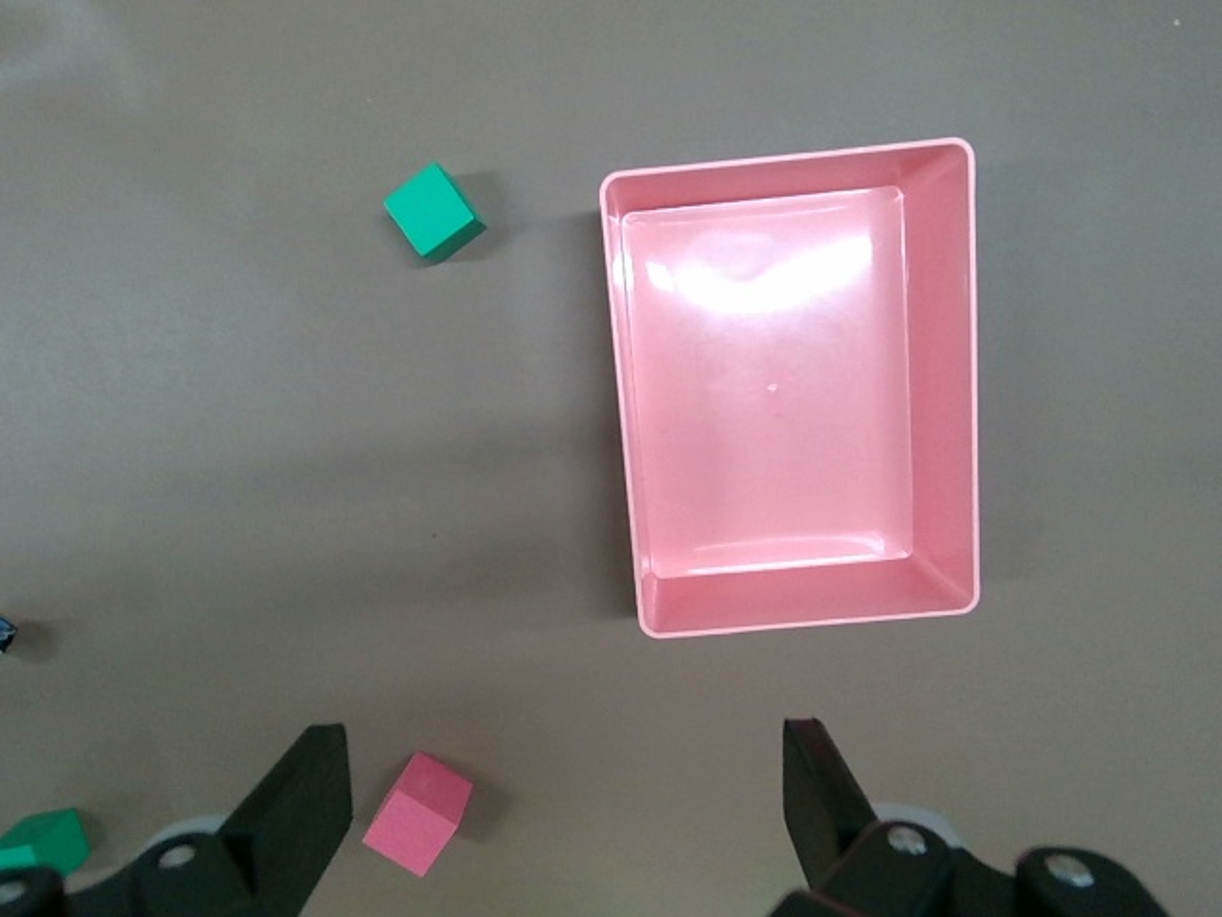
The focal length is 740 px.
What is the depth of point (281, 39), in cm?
55.9
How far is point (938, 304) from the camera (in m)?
0.53
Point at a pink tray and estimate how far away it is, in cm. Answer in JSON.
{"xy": [795, 291], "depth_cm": 57.8}
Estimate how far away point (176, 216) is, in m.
0.58
